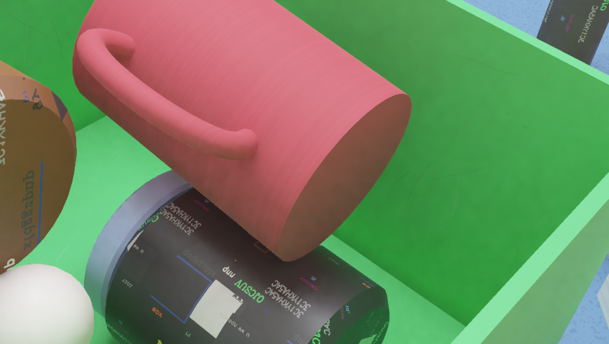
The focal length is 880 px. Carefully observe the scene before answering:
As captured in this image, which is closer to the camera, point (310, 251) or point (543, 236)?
point (310, 251)

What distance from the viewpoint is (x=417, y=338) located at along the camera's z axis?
451 mm

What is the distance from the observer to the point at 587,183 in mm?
371

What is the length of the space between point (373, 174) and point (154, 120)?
0.113 meters

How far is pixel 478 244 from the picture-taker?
428mm

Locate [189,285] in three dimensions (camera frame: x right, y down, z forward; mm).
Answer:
(-46, 46, 354)

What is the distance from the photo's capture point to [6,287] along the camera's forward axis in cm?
30.8

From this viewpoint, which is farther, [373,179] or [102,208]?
[102,208]

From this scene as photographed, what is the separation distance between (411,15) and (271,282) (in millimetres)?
135

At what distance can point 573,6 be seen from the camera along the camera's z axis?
599mm

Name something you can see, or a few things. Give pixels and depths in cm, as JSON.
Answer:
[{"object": "mug", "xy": [254, 91], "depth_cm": 31.8}, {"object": "jar", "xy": [220, 279], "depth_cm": 35.2}]

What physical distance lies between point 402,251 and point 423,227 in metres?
0.025

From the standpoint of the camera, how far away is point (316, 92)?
1.036 feet

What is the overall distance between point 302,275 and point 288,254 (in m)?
0.015

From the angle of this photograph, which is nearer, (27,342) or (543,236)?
(27,342)

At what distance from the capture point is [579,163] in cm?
36.9

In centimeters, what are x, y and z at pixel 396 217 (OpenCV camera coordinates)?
(4.7, 2.4, 45.7)

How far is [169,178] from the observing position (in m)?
0.390
